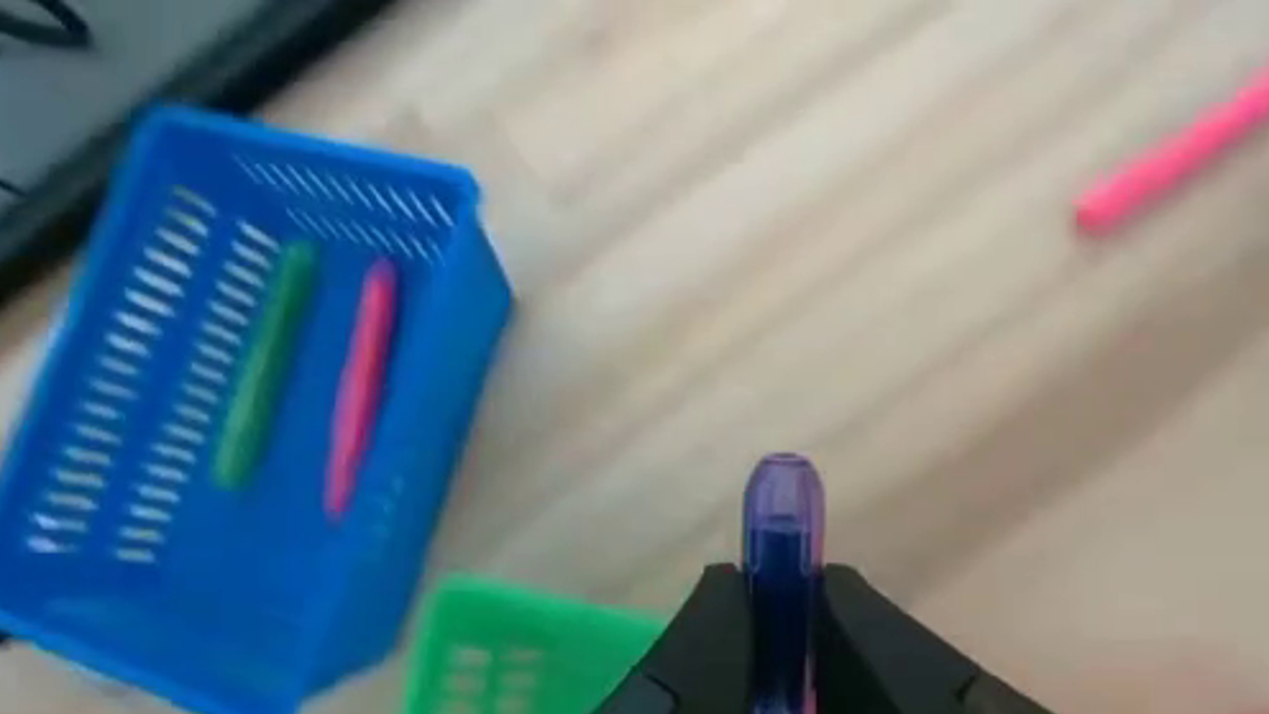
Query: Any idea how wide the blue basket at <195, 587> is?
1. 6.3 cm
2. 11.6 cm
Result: 2
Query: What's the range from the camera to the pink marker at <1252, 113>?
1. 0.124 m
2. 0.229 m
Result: 2
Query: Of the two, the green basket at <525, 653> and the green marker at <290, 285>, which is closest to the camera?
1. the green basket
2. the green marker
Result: 1
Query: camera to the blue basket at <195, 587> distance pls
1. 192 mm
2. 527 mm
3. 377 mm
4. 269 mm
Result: 4
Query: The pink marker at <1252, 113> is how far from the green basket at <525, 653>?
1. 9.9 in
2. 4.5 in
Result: 1
